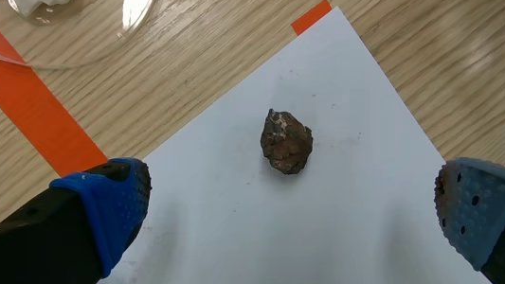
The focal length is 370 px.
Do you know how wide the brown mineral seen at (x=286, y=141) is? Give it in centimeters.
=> 2.1
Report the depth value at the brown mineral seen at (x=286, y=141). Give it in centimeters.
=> 14.1
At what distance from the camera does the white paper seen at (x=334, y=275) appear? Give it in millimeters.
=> 170
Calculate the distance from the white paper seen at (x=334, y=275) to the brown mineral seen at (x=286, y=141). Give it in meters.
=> 0.069
